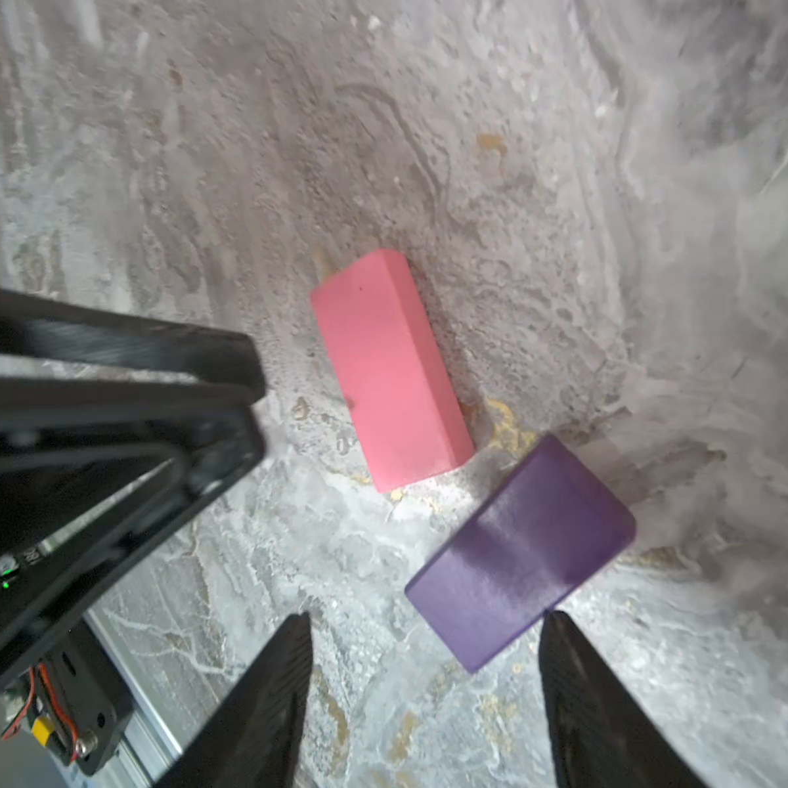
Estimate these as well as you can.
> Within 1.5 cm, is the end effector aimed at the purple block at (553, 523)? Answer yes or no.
No
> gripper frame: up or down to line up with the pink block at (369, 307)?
Up
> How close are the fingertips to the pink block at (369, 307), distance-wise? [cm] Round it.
8 cm
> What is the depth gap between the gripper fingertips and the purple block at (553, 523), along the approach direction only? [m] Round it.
0.02 m
